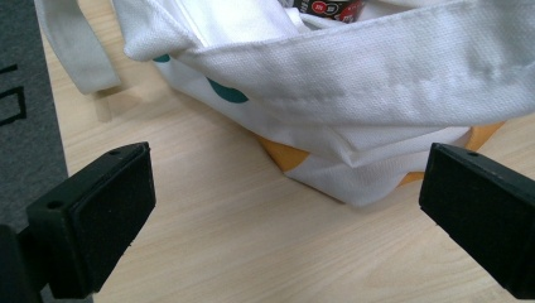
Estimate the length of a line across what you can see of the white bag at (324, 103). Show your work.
Actual size ≈ 10.0 cm
Edge pixels: (324, 20), (324, 191)
Apparent size = 191 − 20 = 171 px
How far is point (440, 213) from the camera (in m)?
0.085
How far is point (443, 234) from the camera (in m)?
0.167
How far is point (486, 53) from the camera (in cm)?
8.7
